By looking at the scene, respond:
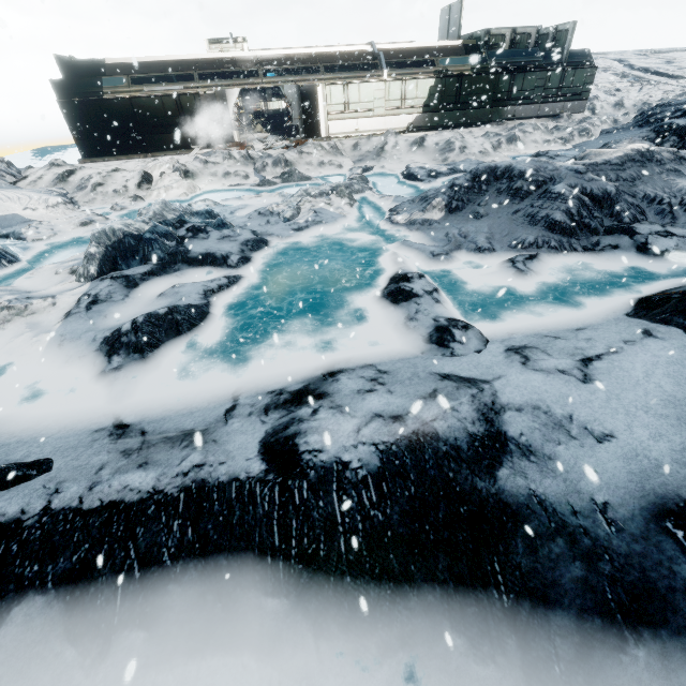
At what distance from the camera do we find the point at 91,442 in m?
4.25

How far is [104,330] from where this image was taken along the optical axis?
646cm

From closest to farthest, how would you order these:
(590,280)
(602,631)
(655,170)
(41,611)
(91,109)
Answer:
(602,631) < (41,611) < (590,280) < (655,170) < (91,109)

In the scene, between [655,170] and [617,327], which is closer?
[617,327]

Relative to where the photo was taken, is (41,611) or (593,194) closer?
(41,611)

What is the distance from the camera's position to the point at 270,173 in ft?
57.7

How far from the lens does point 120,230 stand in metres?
8.55

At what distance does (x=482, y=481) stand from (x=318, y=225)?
9.37 metres

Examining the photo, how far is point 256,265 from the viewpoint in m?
8.88

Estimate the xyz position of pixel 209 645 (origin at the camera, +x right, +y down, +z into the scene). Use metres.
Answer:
(-1.09, 2.48, 2.81)

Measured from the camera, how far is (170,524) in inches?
131

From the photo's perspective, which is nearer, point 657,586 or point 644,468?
point 657,586

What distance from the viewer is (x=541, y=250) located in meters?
8.32

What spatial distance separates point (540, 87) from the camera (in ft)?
73.4

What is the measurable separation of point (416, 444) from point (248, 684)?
2.40m

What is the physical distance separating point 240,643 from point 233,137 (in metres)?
23.9

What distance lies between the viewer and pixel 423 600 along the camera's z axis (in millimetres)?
2865

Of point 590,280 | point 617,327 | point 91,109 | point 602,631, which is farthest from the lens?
point 91,109

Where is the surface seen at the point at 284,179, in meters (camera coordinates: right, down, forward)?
(-2.80, -7.85, 16.47)

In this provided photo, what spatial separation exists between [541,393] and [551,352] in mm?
1048

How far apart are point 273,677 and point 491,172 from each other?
38.7ft

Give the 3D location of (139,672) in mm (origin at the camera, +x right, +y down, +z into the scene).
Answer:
(-1608, 2609, 2715)

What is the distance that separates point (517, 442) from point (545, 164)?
9.75 metres
